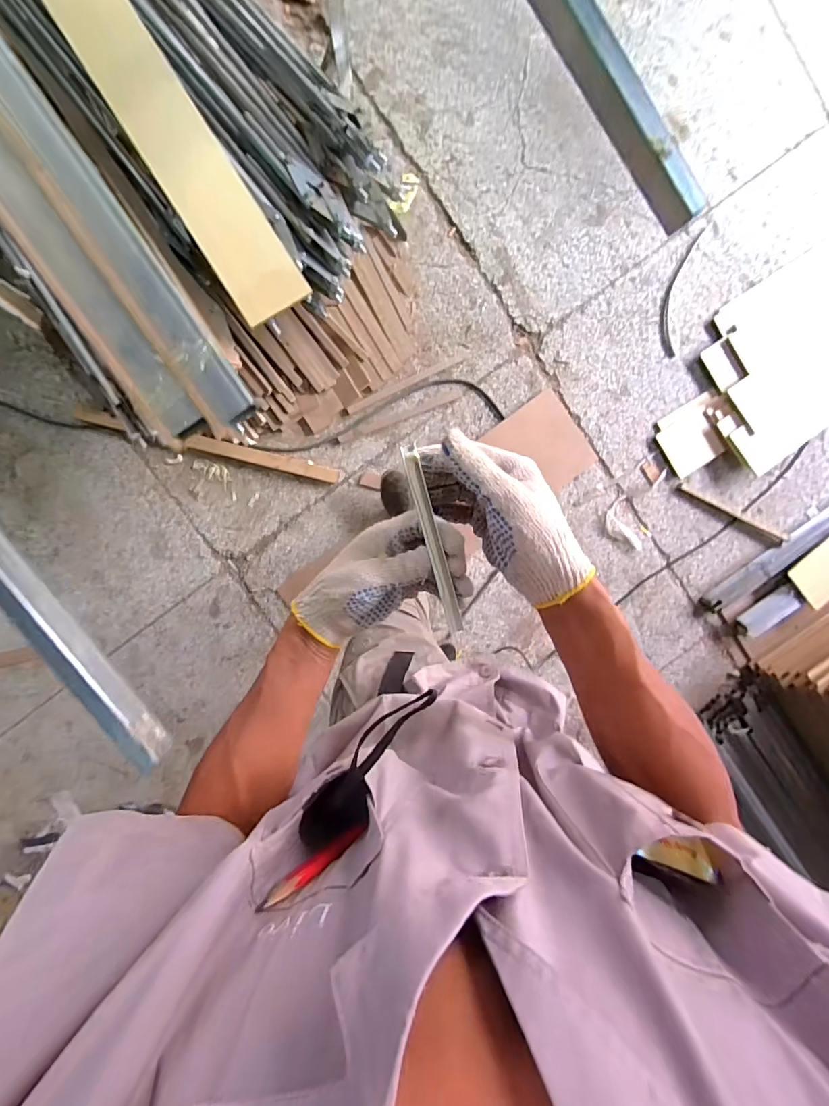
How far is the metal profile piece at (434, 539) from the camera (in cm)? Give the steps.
Edges: (407, 446), (457, 633)
Physical size ≈ 15.6 cm
Apparent size = √((457 − 407)² + (633 − 446)²) = 194 px
Focal length ≈ 440 px
Depth = focal length × physical size ÷ apparent size = 440 × 15.6 ÷ 194 = 35.4 cm
